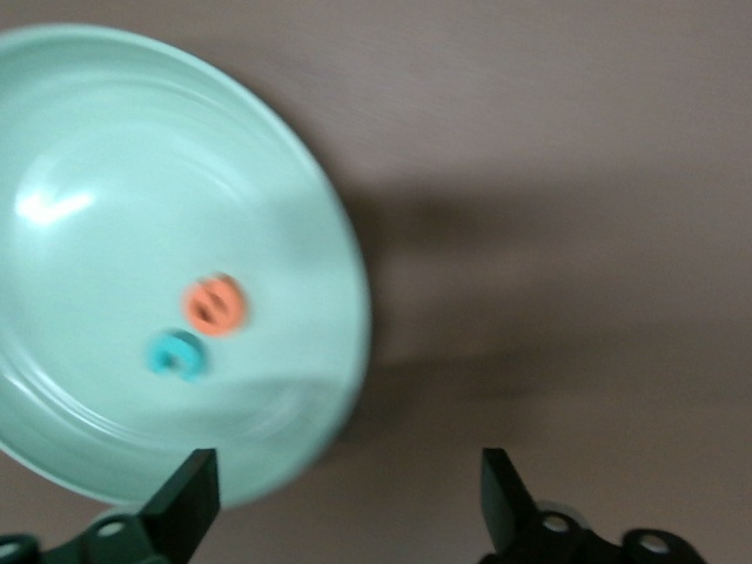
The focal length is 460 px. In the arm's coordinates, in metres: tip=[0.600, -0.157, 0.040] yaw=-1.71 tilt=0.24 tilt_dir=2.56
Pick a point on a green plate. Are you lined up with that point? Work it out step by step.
Green plate: pixel (119, 178)
Going straight down, the gripper lands at: (367, 393)
Gap right in the image ≈ -0.098 m
Gap up in the image ≈ 0.098 m
Image right, in the arm's axes = (cos(yaw), sin(yaw)) = (cos(-1.71), sin(-1.71)) = (-0.139, -0.990)
Image up, in the arm's axes = (-sin(yaw), cos(yaw)) = (0.990, -0.139)
Move = gap right × image right + gap up × image up = -0.098 × (-0.139, -0.990) + 0.098 × (0.990, -0.139) = (0.111, 0.083) m
Target = tip + move = (0.600, -0.157) + (0.111, 0.083) = (0.711, -0.074) m
Length of the move = √(0.111² + 0.083²) = 0.139 m
Lined up (within 0.02 m)? 0.139 ≥ 0.02, so no
